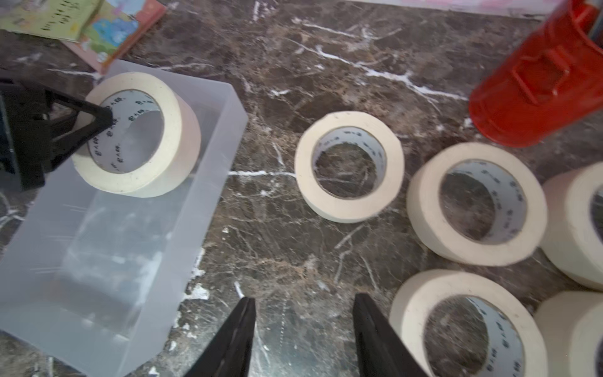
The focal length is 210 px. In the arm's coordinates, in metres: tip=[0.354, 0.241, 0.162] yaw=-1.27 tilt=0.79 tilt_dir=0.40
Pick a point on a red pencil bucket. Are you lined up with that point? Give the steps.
Red pencil bucket: pixel (543, 89)
Going straight down, the gripper lands at: (312, 282)
Gap right in the picture ≈ 0.209 m
Gap up in the picture ≈ 0.156 m
Picture right, in the arm's axes = (cos(yaw), sin(yaw)) = (cos(-1.27), sin(-1.27)) = (0.296, -0.955)
Picture up, in the arm's axes = (-sin(yaw), cos(yaw)) = (0.955, 0.296)
Move = gap right × picture right + gap up × picture up = 0.209 × (0.296, -0.955) + 0.156 × (0.955, 0.296) = (0.211, -0.153) m
New position = tip + move = (0.354, 0.241) + (0.211, -0.153) = (0.565, 0.088) m
Length of the move = √(0.211² + (-0.153)²) = 0.261 m
Lined up (within 0.02 m)? 0.261 ≥ 0.02, so no
